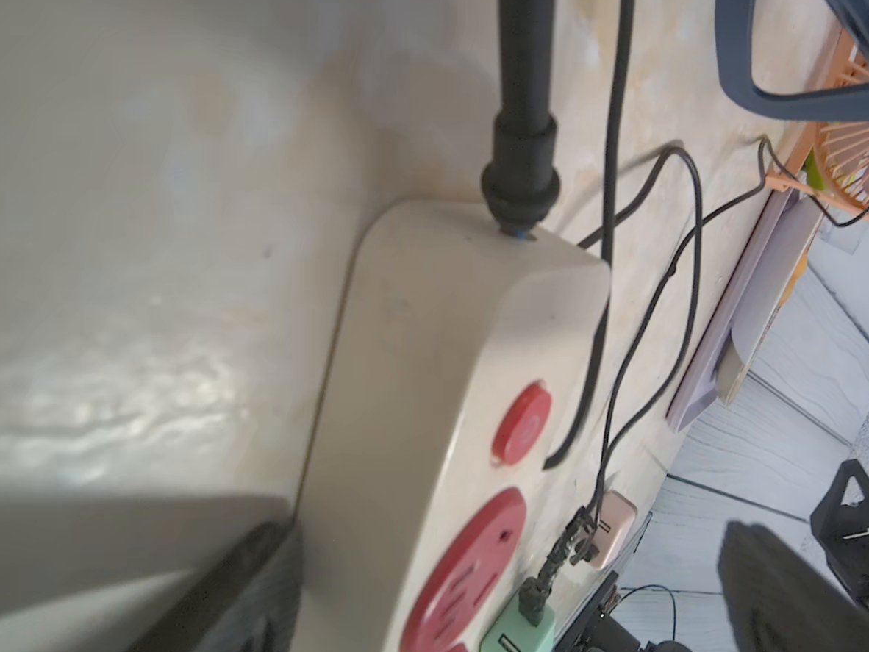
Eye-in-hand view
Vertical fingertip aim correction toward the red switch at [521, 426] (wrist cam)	Up.
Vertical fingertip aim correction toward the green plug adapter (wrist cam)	Down.
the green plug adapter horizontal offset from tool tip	0.010 meters right.
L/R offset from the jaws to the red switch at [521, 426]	0.005 meters right.
